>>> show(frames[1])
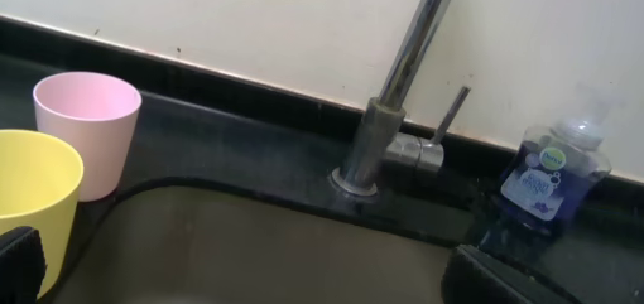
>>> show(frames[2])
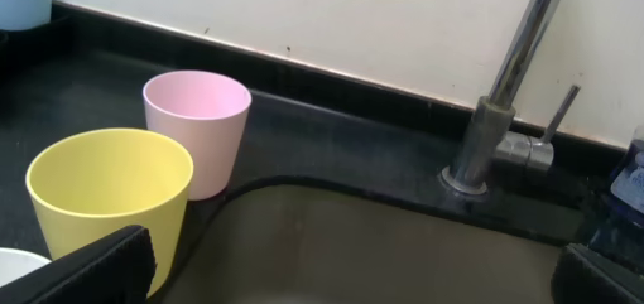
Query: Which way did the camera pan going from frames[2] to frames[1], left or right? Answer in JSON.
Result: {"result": "right"}
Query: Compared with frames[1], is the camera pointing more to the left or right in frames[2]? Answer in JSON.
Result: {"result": "left"}
